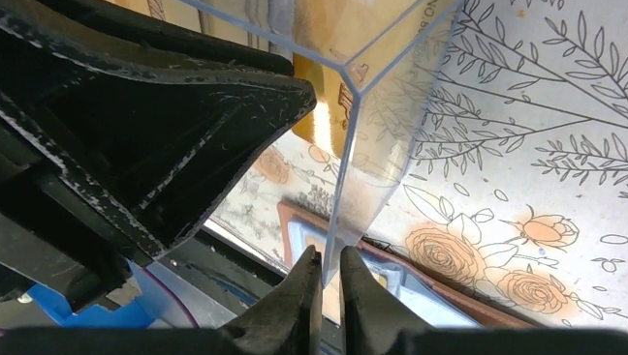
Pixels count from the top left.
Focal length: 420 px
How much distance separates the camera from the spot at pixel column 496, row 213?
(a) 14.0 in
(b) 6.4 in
(b) 6.4 in
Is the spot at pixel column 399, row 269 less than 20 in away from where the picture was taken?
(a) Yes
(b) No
(a) Yes
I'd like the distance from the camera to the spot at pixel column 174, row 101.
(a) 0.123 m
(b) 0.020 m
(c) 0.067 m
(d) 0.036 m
(a) 0.123 m
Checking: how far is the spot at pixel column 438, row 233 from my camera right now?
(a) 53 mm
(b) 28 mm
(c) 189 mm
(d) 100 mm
(c) 189 mm
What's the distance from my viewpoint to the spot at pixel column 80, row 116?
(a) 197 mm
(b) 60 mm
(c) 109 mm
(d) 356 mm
(c) 109 mm
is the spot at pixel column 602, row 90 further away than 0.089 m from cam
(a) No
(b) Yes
(b) Yes
